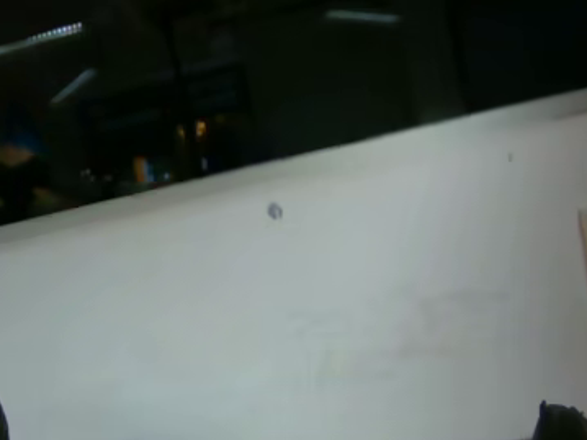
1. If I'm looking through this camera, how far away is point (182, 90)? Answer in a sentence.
Point (182, 90) appears at a camera distance of 629 millimetres.
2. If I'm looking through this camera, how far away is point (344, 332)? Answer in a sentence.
Point (344, 332) appears at a camera distance of 644 millimetres.
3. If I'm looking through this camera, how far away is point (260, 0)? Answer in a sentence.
Point (260, 0) appears at a camera distance of 617 millimetres.
